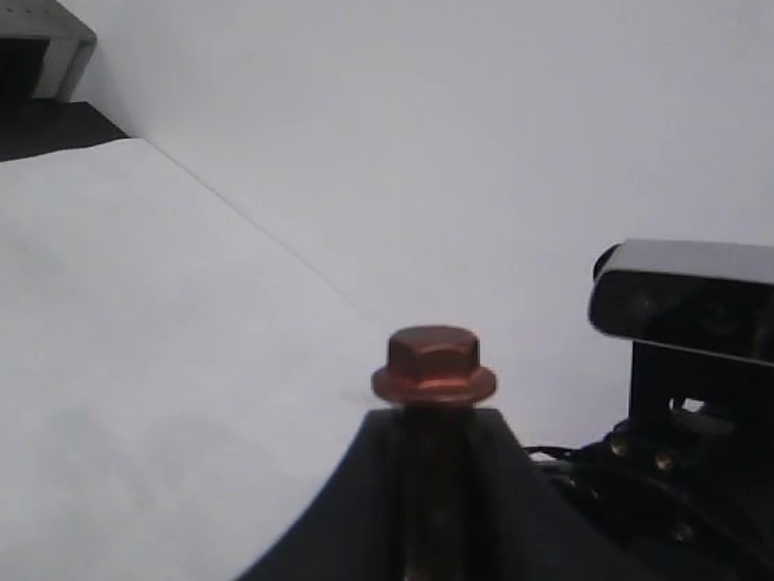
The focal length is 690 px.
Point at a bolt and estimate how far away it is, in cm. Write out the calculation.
Pixel: (431, 370)
Endpoints: (384, 366), (484, 366)
Size in pixels = 484 − 384 = 100 px
Physical size ≈ 1.7 cm
Distance = focal length × physical size / size in pixels = 690 × 1.7 / 100 = 11.7 cm
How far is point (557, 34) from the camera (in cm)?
57.5
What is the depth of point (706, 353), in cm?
19.2
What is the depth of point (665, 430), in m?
0.196
